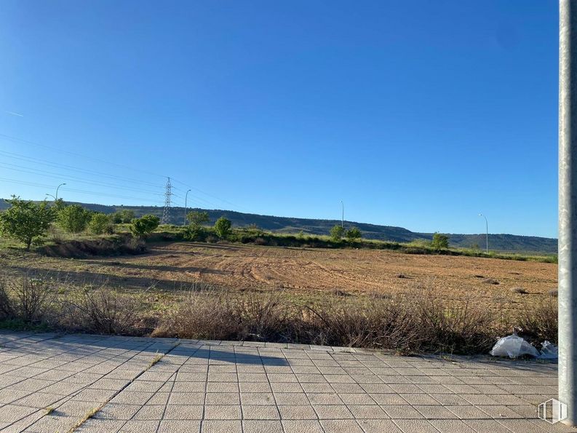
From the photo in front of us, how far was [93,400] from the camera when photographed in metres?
3.70

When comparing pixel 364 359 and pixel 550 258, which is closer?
pixel 364 359

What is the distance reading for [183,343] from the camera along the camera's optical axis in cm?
580

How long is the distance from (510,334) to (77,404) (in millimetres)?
6250

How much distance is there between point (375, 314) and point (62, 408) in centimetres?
429

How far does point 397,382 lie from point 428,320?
188 cm

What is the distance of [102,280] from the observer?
16.2 metres

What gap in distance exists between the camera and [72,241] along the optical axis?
3431cm

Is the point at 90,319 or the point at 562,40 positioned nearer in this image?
the point at 562,40

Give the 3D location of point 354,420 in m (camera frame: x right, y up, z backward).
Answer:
(0.57, -1.75, -3.51)

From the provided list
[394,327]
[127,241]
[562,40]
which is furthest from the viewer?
[127,241]

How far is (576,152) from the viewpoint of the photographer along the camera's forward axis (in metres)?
3.69

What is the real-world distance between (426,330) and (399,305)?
20.3 inches

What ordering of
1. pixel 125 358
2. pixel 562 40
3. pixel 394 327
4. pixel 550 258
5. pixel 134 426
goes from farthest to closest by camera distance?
pixel 550 258 > pixel 394 327 > pixel 125 358 > pixel 562 40 > pixel 134 426

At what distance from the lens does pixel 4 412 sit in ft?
11.2

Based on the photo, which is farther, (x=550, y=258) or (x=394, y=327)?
(x=550, y=258)

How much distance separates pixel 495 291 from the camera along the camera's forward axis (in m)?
19.6

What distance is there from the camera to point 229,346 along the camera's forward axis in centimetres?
570

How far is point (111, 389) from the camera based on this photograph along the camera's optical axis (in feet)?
13.0

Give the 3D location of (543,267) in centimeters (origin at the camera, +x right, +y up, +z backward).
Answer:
(3088, -616, -4959)

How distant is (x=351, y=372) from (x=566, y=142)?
328cm

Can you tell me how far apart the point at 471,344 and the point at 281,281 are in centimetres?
1527

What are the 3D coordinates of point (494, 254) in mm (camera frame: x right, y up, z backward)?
(39319, -7225, -78312)
